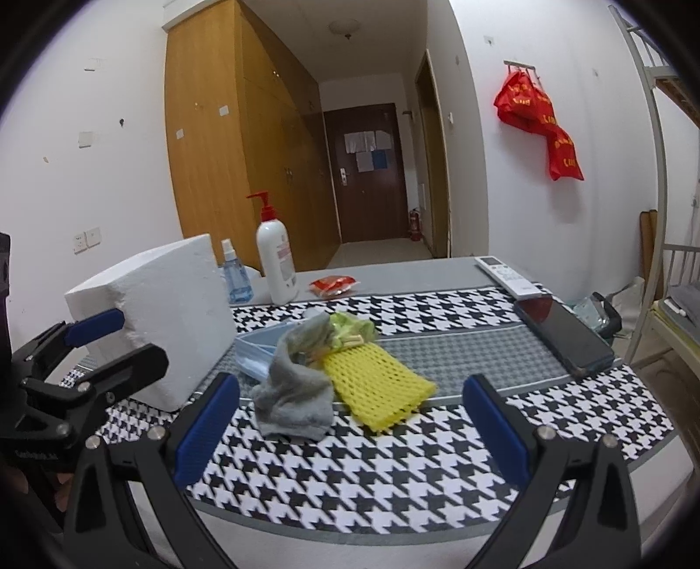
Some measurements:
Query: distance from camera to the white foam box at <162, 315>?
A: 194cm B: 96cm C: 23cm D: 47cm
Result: C: 23cm
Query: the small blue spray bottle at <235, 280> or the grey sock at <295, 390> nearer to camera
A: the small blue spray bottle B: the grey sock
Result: B: the grey sock
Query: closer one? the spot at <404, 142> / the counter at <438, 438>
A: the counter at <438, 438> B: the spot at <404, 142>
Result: A: the counter at <438, 438>
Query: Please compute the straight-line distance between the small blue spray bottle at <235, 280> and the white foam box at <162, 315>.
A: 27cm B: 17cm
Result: A: 27cm
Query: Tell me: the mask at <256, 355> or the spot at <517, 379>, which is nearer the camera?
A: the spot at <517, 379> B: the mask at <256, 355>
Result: A: the spot at <517, 379>
